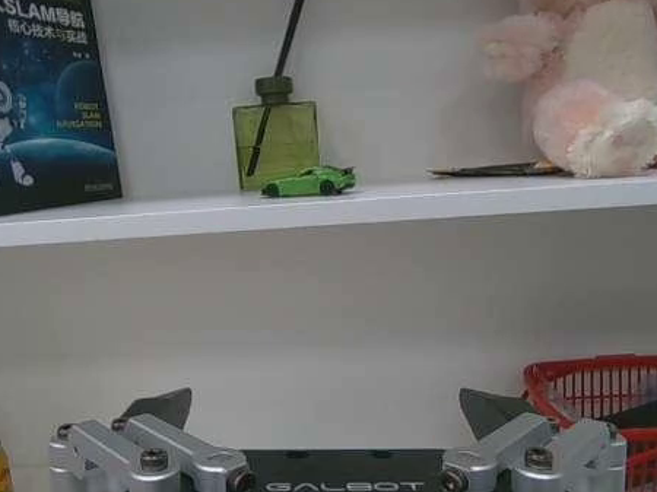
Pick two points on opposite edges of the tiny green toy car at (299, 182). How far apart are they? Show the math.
Physical size ≈ 7.7 cm
Edge pixels: (264, 185), (356, 178)
Size in the image = √((356 − 264)² + (185 − 178)²) = 92 px
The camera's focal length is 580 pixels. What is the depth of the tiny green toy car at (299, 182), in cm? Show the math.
Depth = focal length × physical size ÷ size in the image = 580 × 7.7 ÷ 92 = 48.5 cm
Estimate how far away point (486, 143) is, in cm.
64.3
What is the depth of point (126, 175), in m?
0.666
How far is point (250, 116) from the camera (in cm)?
61.2
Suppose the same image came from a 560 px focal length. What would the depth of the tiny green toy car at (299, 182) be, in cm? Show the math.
Depth = focal length × physical size ÷ size in the image = 560 × 7.7 ÷ 92 = 46.9 cm
